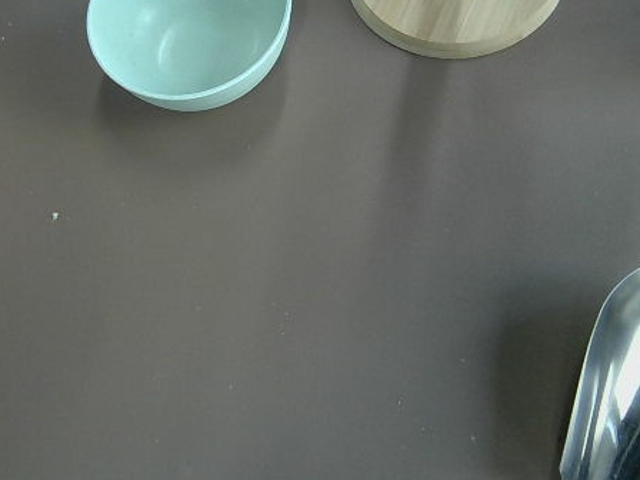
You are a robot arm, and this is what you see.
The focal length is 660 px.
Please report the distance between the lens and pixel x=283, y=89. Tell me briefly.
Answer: Close to 44.8 cm.
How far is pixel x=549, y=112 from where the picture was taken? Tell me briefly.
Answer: Close to 42.6 cm.
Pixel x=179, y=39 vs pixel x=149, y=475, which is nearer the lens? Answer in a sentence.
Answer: Pixel x=149, y=475 is closest.
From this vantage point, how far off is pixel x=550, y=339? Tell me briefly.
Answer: About 38.8 cm.
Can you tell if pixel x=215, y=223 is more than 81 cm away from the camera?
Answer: No.
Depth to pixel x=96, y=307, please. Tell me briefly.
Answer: 41.7 cm from the camera.
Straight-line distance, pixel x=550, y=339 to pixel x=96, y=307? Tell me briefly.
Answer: 27.5 cm
